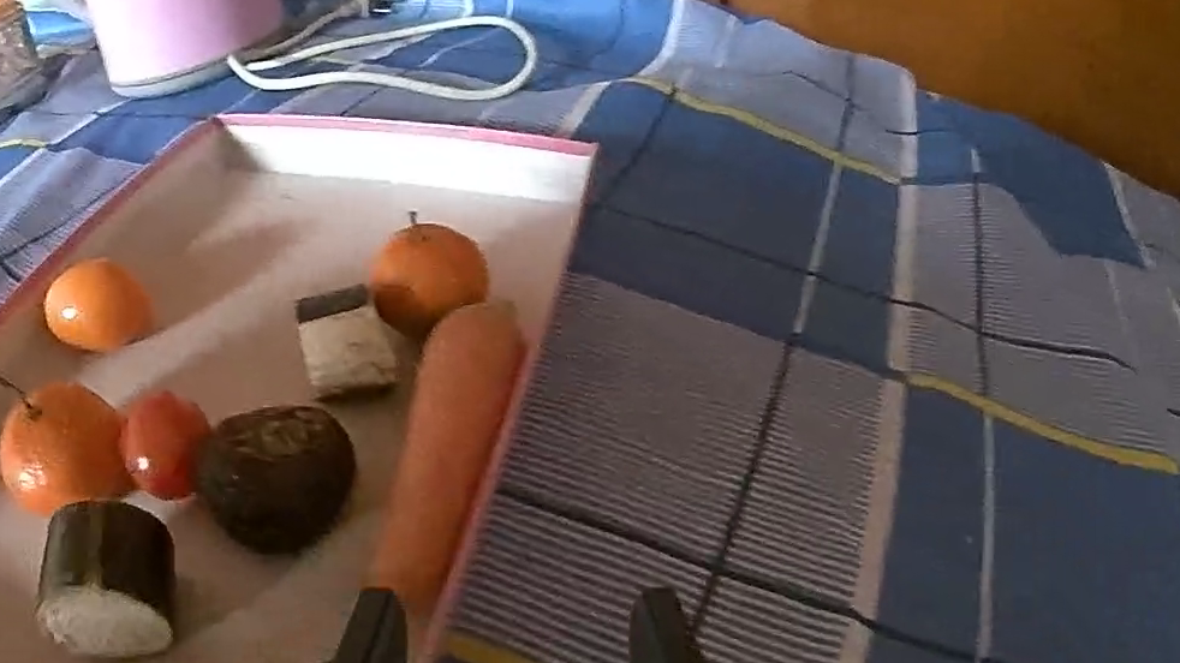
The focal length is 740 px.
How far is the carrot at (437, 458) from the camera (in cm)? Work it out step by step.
Physical size ≈ 2.1 cm
Endpoints: (403, 448), (485, 472)
Apparent size = sqrt((485 - 403)^2 + (472 - 448)^2) = 85 px
Distance = focal length * physical size / apparent size = 740 * 2.1 / 85 = 18.3 cm
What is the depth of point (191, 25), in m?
0.416
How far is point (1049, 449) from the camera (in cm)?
21.1
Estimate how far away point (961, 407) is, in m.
0.227
